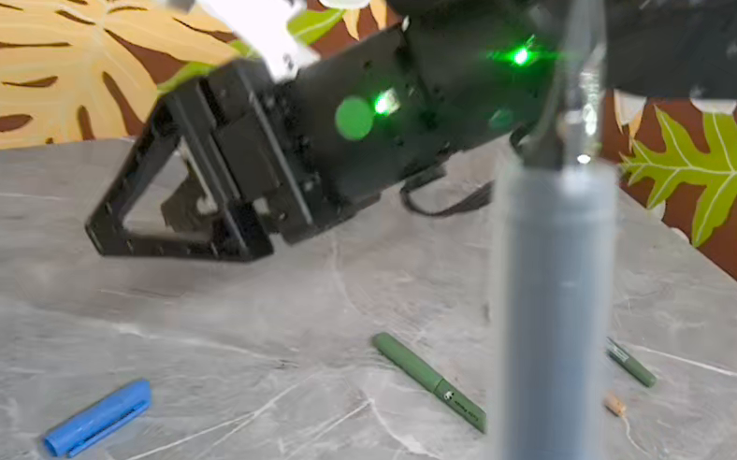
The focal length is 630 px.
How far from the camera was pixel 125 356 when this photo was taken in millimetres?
433

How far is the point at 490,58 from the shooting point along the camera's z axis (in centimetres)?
24.6

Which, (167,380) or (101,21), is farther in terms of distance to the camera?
(101,21)

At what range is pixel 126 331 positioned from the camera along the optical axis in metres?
0.450

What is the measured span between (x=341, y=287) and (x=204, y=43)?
24.8 cm

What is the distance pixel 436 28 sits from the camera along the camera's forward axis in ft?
0.840

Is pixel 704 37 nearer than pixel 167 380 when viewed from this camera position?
Yes

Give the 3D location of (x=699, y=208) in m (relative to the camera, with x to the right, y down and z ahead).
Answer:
(0.414, -0.029, 0.726)

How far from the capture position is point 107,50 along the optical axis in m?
0.584

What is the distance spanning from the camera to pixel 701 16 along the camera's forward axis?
193 mm

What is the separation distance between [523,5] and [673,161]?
0.605m

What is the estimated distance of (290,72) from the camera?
294 millimetres

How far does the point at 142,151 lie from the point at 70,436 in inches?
7.04

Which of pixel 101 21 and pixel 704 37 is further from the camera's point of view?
pixel 101 21

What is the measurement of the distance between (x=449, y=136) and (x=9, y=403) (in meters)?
0.292

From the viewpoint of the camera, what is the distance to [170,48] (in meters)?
0.610

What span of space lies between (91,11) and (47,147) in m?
0.106

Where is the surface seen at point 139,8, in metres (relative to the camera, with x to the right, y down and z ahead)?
(-0.168, -0.158, 0.580)

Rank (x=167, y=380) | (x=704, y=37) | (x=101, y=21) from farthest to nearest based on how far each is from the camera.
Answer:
(x=101, y=21)
(x=167, y=380)
(x=704, y=37)

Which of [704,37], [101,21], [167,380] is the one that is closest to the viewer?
[704,37]

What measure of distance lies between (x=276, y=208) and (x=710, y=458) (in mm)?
386

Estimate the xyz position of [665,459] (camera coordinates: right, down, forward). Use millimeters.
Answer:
(225, 163, 427)

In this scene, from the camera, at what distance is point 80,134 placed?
1.994 feet
